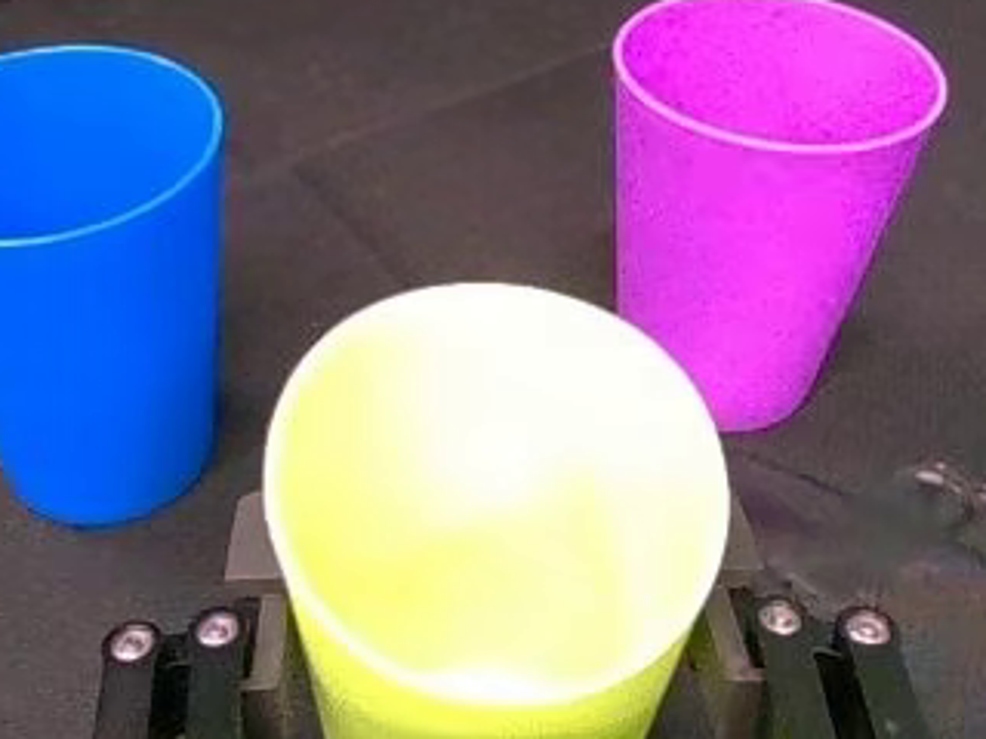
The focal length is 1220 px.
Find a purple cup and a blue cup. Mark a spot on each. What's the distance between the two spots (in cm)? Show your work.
Purple cup: at (778, 109), depth ≈ 27.4 cm
Blue cup: at (38, 186), depth ≈ 24.9 cm
Offset in the image plane ≈ 16.0 cm
Depth offset = 27.4 - 24.9 = 2.5 cm
Straight-line distance = sqrt(offset in the image plane^2 + depth offset^2) = sqrt(16.0^2 + 2.5^2) = 16.2 cm
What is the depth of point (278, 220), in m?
0.331
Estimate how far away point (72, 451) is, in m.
0.228
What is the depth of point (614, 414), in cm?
17.5
